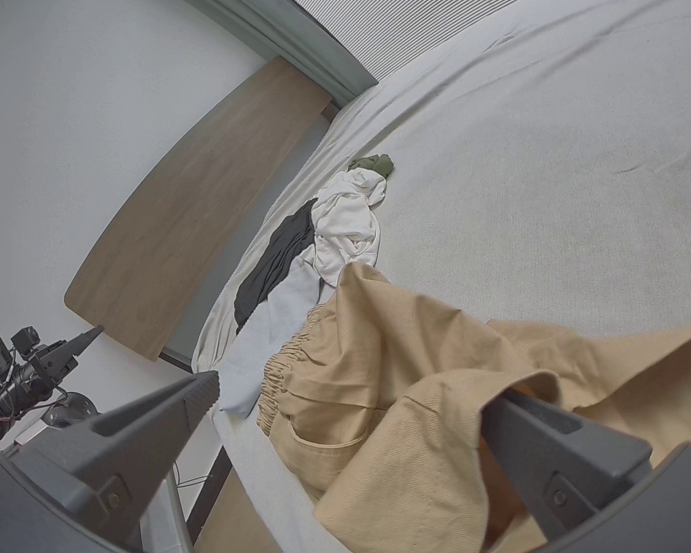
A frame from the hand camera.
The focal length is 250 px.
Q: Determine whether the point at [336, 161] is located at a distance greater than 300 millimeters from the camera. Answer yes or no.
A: Yes.
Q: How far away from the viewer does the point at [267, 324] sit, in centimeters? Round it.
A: 46 centimeters.
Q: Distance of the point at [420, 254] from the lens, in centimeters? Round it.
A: 31 centimeters.
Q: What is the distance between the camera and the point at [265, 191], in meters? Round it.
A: 1.03 meters.
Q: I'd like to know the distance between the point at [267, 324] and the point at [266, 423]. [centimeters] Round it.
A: 25 centimeters.
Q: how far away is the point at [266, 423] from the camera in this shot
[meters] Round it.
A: 0.23 meters.
